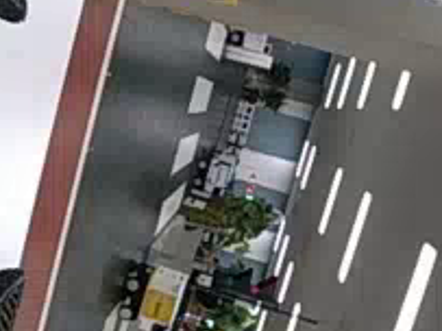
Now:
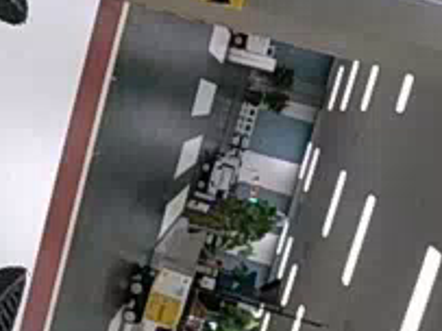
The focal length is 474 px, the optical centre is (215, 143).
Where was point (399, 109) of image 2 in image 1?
[395, 107]
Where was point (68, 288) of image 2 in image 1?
[63, 285]
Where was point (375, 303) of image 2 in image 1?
[371, 301]
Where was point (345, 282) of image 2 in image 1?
[340, 279]
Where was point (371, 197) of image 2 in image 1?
[367, 194]
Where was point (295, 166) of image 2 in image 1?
[291, 164]
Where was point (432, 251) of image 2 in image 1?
[427, 248]
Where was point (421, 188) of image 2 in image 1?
[417, 185]
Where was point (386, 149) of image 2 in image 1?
[382, 146]
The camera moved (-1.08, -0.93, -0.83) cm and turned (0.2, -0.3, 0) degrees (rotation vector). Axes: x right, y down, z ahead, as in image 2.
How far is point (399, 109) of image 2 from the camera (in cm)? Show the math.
In image 1: (395, 107)
Lens distortion: small
Without the rotation = (395, 107) rotated by (-0.2, 0.3, 0) degrees = (398, 109)
Parallax in x = 398 - 399 = -1 px, too small to triangulate
Depth ≈ 617.3 cm
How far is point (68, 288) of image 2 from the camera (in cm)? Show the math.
In image 1: (63, 285)
Lens distortion: small
Without the rotation = (63, 285) rotated by (-0.2, 0.3, 0) degrees = (66, 287)
Parallax in x = 66 - 68 = -2 px, too small to triangulate
Depth ≈ 350.2 cm
